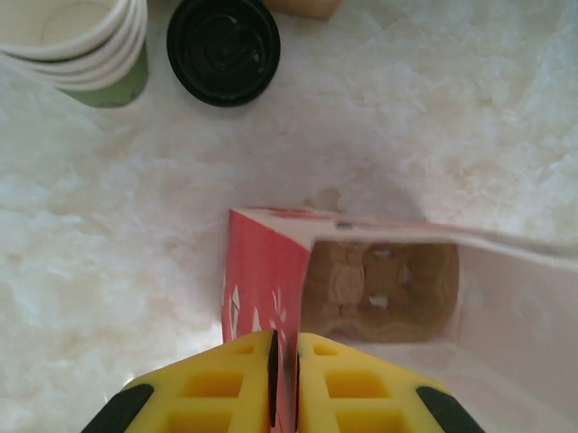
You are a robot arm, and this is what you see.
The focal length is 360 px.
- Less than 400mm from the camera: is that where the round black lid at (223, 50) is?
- yes
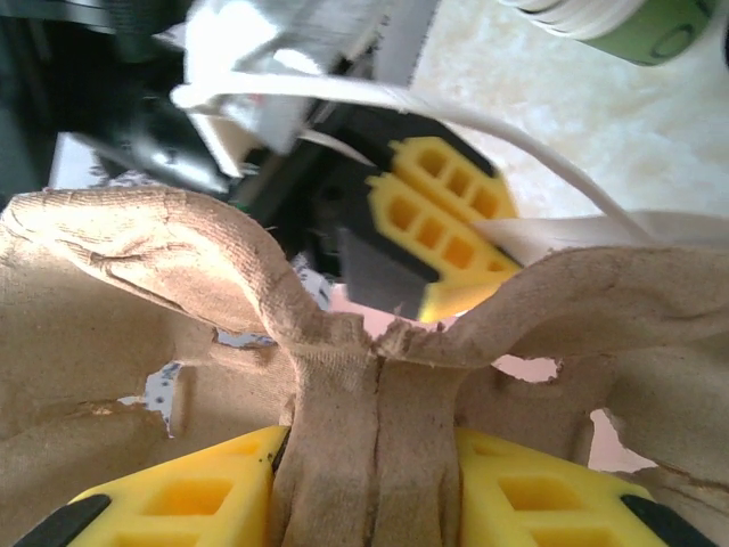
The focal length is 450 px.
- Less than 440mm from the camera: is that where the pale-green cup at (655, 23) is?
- yes
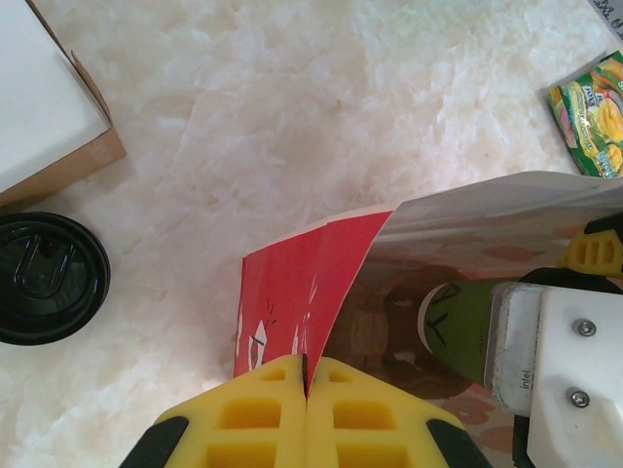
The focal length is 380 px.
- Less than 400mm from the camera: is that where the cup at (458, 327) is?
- yes
